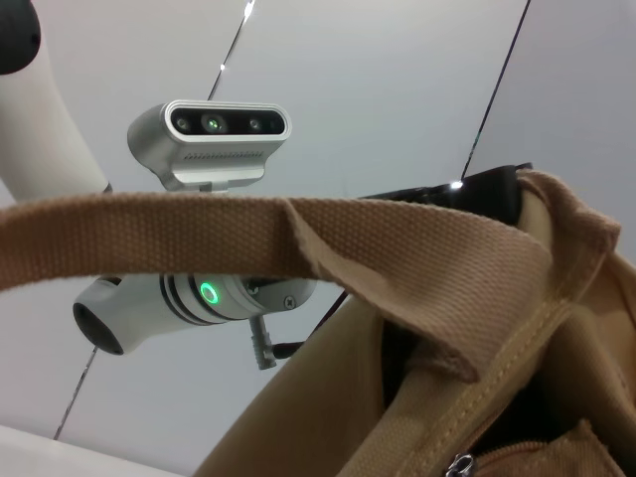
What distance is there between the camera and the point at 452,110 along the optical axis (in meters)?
0.916

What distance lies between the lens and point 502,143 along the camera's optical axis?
0.876 m

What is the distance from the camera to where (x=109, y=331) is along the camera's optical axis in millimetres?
387

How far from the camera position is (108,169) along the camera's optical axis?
747mm

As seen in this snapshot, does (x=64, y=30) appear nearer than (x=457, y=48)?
Yes

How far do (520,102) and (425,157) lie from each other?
0.153 m

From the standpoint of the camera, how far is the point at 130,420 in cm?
76.6

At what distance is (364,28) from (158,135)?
24.85 inches

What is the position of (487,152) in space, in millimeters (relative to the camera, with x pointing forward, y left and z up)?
(900, -242, 131)

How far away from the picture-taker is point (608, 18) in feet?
2.567

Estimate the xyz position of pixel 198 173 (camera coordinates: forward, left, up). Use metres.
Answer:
(0.316, 0.066, 0.035)

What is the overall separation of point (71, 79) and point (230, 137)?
1.681ft

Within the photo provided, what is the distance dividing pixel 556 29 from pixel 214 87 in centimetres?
49.6

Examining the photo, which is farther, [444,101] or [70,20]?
[444,101]

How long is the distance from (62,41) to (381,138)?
17.02 inches

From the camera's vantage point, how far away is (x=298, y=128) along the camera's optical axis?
0.831m

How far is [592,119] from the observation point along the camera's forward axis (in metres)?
0.737

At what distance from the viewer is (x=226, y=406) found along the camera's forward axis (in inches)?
31.77

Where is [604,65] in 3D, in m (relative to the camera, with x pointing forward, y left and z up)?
(0.756, -0.348, 0.218)

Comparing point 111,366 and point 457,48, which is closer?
point 111,366

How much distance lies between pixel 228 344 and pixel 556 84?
56.5cm
